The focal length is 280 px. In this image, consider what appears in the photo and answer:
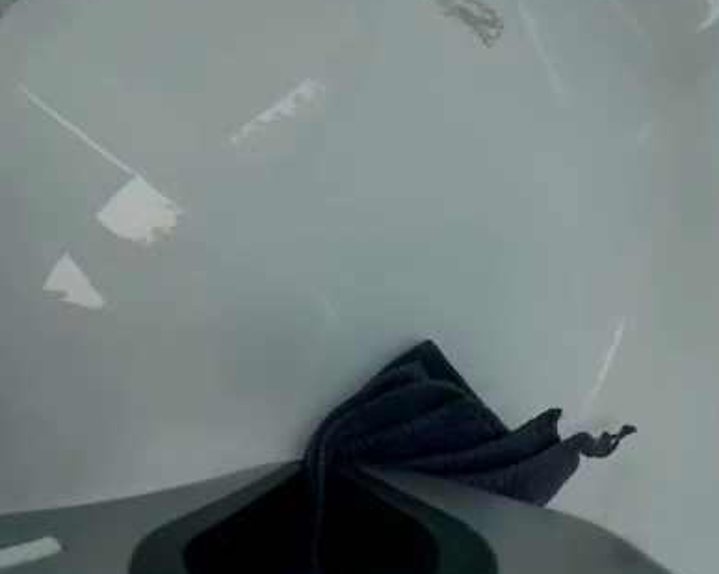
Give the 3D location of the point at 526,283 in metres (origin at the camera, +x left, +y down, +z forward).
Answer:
(-0.081, -0.003, 0.128)

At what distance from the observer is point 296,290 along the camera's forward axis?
0.11 meters

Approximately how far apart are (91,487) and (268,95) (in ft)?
0.62

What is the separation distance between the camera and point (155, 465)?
0.08 meters

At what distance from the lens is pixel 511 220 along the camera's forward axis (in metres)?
0.13

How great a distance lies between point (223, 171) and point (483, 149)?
0.404 ft

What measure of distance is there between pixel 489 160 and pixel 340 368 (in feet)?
0.41

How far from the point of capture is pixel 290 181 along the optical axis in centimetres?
11.1

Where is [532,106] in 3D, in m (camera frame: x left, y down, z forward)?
(-0.104, -0.109, 0.145)

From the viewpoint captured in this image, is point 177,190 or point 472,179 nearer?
point 177,190

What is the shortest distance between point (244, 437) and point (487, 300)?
0.390 ft

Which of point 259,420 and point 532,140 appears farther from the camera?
point 532,140

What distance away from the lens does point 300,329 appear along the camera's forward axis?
0.344ft

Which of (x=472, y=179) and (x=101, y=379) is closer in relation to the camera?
(x=101, y=379)

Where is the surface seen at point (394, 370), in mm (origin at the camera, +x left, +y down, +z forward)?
(-16, 36, 118)

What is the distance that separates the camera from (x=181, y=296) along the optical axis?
0.309 feet

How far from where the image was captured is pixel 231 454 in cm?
9.1

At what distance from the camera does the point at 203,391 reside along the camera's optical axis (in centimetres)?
9.1

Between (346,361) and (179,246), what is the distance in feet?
0.26

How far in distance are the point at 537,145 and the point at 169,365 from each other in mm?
211

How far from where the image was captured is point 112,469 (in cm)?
7.4
